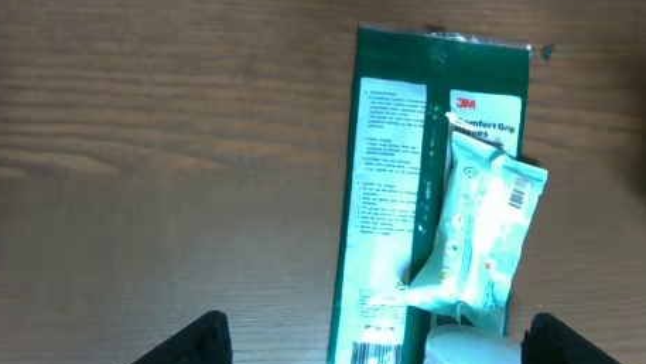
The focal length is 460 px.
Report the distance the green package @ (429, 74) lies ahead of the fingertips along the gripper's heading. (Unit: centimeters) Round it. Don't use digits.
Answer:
Twenty-eight centimetres.
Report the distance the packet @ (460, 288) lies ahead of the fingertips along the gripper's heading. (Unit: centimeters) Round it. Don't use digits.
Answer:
Eighteen centimetres.
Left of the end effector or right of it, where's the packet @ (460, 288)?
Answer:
Right.
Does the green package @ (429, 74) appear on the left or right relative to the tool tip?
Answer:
Right.
